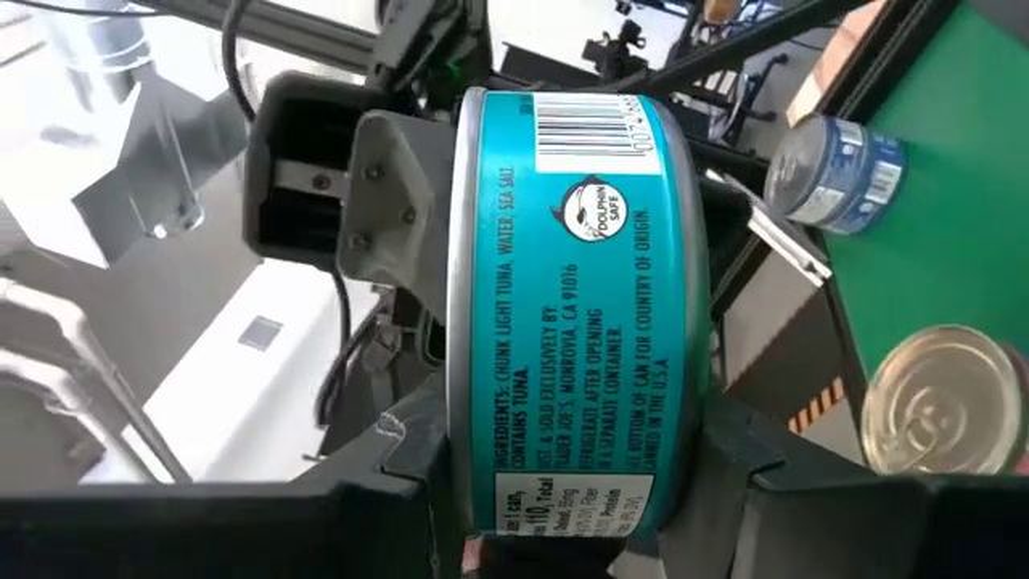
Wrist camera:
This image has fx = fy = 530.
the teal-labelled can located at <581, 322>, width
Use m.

0.04 metres

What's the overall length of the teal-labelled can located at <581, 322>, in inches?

3 inches

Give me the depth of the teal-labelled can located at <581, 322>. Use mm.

72 millimetres

